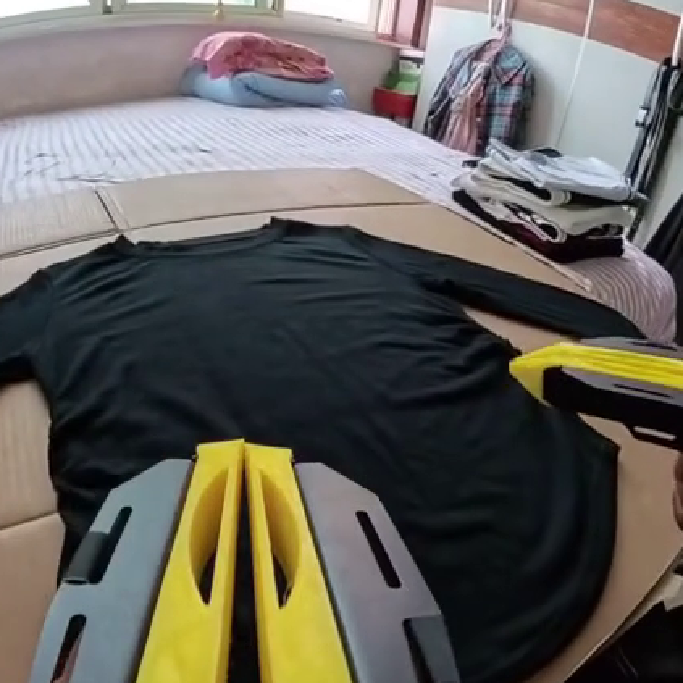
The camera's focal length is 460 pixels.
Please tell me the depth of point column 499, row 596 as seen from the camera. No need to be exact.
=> 32 cm
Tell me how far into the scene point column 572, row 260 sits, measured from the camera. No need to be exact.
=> 115 cm
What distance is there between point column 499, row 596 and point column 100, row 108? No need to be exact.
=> 263 cm
